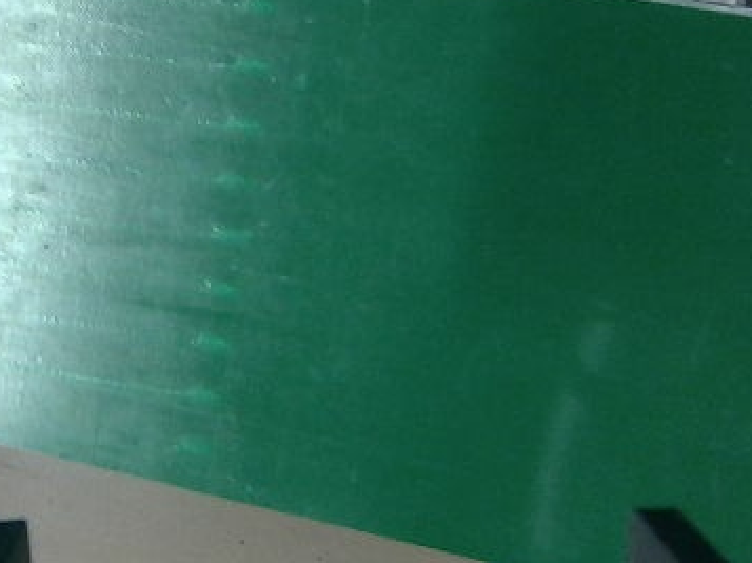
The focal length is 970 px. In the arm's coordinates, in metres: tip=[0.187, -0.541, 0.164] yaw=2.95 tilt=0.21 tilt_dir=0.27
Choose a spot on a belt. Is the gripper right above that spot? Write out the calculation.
Belt: pixel (201, 199)
Going straight down, the gripper lands at: (364, 335)
Error right in the image ≈ -0.042 m
Error up in the image ≈ 0.036 m
Image right, in the arm's axes = (cos(yaw), sin(yaw)) = (cos(2.95), sin(2.95)) = (-0.982, 0.190)
Image up, in the arm's axes = (-sin(yaw), cos(yaw)) = (-0.190, -0.982)
Move = error right × image right + error up × image up = -0.042 × (-0.982, 0.190) + 0.036 × (-0.190, -0.982) = (0.034, -0.043) m
Goal = tip + move = (0.187, -0.541) + (0.034, -0.043) = (0.221, -0.584) m
Length of the move = √(0.034² + (-0.043)²) = 0.055 m
Lined up (within 0.02 m)? 0.055 ≥ 0.02, so no
